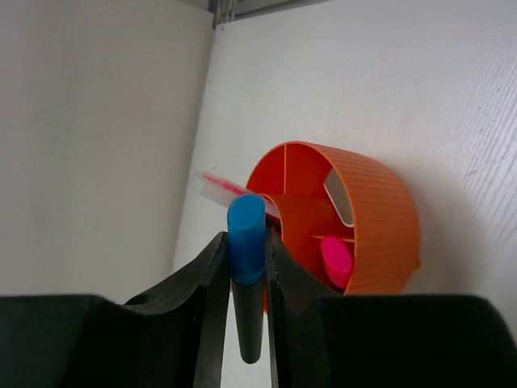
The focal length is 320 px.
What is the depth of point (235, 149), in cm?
52.5
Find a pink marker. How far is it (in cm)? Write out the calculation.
Position in the image: (338, 259)
Endpoints: (333, 236), (344, 288)
Span in pixels = √((344 - 333)² + (288 - 236)²) = 53 px
Real span ≈ 3.6 cm
Depth = focal length × real span / span in pixels = 320 × 3.6 / 53 = 21.7 cm
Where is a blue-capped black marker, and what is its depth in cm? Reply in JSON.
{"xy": [246, 210], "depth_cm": 13.4}
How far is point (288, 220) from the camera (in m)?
0.231
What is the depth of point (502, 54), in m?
0.219
